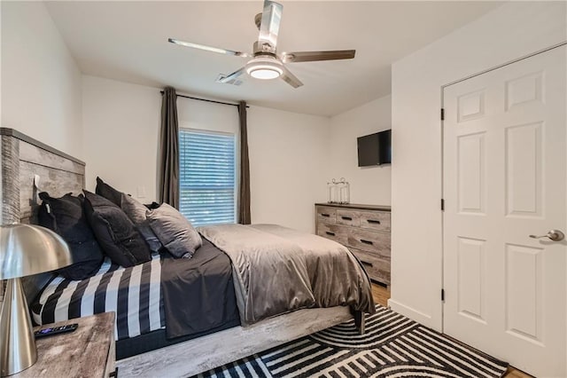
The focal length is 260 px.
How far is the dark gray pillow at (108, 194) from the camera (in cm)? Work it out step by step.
Opposite edges: (96, 177), (120, 207)
Actual size parallel to the image plane ≈ 34.7 cm
Size in the image = √((120 − 96)² + (207 − 177)²) = 38 px
Depth = focal length × actual size / size in the image = 260 × 34.7 / 38 = 237.4 cm
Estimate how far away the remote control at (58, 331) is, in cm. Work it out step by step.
Opposite edges: (34, 335), (78, 326)
Actual size parallel to the image plane ≈ 17.8 cm
Size in the image = √((78 − 34)² + (335 − 326)²) = 45 px
Depth = focal length × actual size / size in the image = 260 × 17.8 / 45 = 102.8 cm
